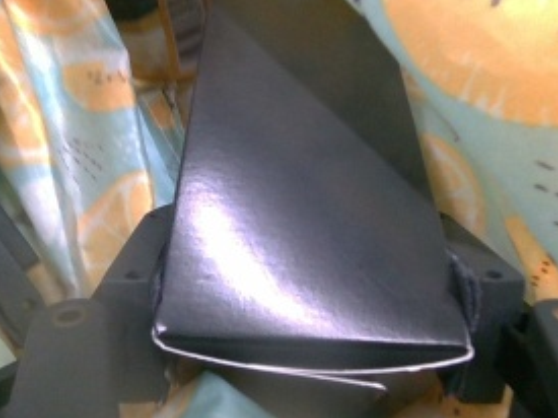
Q: Would you say the black box at (301, 232) lies more than 6.2 centimetres from where the camera is?
A: yes
Q: Would you say the point at (159, 149) lies more than 30 centimetres from where the camera is?
A: no
Q: Would you say the point at (145, 364) lies more than 5 centimetres from where the camera is?
A: yes
Q: Would you say the point at (124, 35) lies more than 7 centimetres from where the camera is?
A: yes
Q: Would you say the point at (303, 224) lies more than 19 centimetres from where the camera is?
A: no
Q: Would you say the point at (181, 27) lies more than 40 centimetres from where the camera is?
A: no
